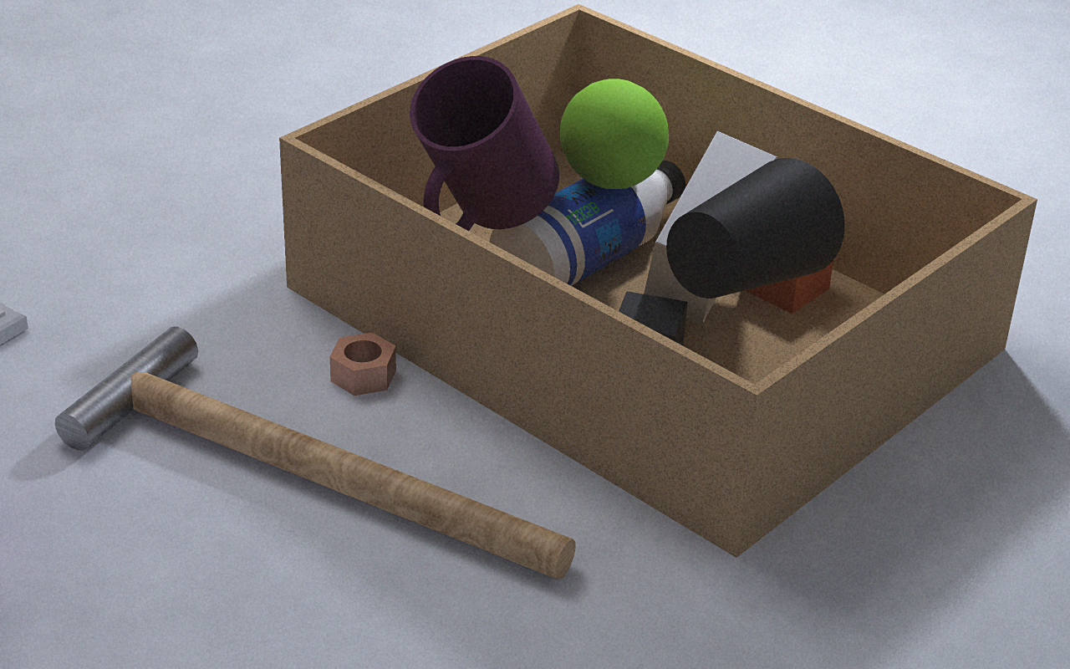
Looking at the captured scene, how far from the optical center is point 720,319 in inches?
51.59

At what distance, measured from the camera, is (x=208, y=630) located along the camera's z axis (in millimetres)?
1051

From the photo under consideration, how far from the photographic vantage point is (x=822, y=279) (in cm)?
133.2

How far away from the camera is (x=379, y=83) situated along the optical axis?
1.585 meters

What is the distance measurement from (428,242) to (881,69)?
0.597m

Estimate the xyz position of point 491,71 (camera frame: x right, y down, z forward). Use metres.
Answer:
(-0.028, -0.173, 1.245)

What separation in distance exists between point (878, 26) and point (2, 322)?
843mm

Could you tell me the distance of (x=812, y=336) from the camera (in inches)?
51.09

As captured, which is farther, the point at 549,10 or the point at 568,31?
the point at 549,10

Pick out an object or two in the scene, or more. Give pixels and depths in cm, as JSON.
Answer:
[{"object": "bottle", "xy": [592, 225], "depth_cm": 130.8}, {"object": "nut", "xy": [363, 364], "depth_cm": 122.5}]

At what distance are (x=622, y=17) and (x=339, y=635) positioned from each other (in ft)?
2.671

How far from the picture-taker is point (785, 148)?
135.1 cm

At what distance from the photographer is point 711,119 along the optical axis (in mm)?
1389

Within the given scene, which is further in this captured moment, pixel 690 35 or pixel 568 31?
pixel 690 35

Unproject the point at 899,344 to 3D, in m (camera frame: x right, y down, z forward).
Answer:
(0.223, 0.006, 1.161)

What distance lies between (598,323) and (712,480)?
0.113 meters

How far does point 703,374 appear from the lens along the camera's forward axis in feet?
3.505

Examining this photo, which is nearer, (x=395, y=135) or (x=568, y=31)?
(x=395, y=135)
